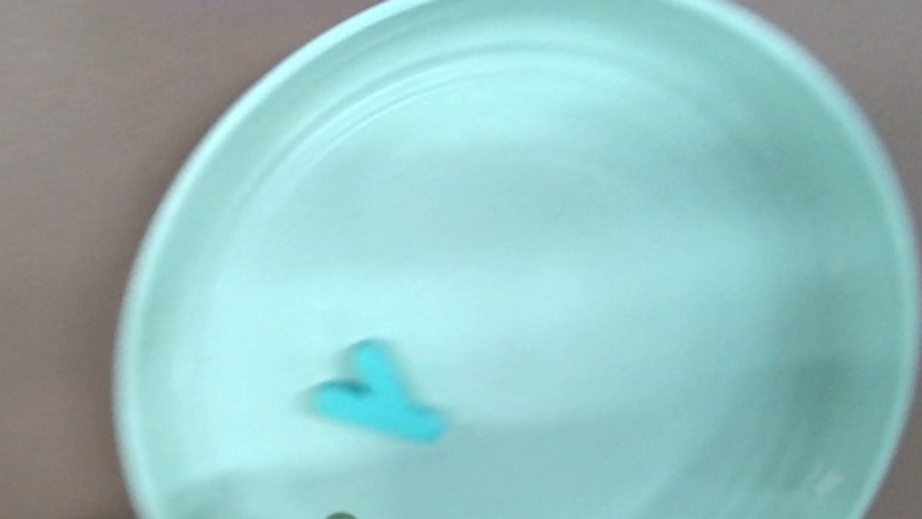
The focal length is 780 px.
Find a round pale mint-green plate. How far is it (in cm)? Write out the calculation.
Pixel: (610, 227)
Opposite edges: (167, 199), (894, 446)
Apparent size = √((894 - 167)² + (446 - 199)²) = 768 px
Physical size ≈ 19.4 cm
Distance = focal length · physical size / apparent size = 780 · 19.4 / 768 = 19.7 cm
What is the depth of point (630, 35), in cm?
17.5
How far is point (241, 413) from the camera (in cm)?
20.4
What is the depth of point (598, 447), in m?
0.220
